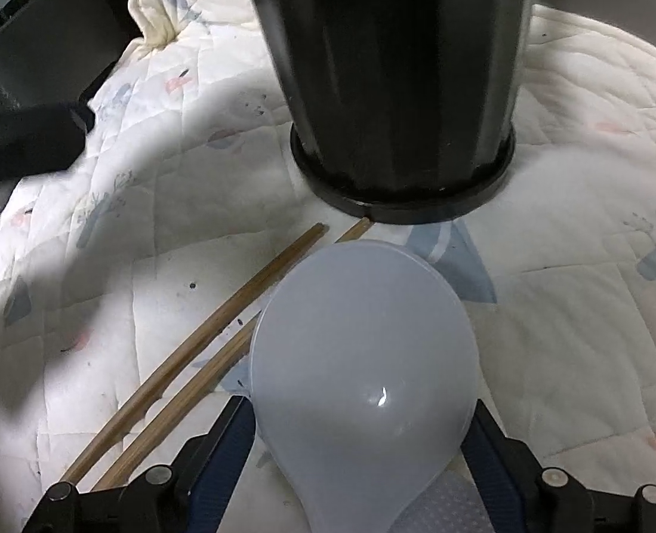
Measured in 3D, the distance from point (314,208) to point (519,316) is 103 mm.
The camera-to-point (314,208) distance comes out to 173 mm.
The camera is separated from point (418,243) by 153 mm.
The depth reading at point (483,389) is 120 mm.
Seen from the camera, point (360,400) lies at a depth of 102 mm.
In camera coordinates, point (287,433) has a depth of 106 mm.
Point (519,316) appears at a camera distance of 129 mm.
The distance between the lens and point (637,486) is 84 mm.
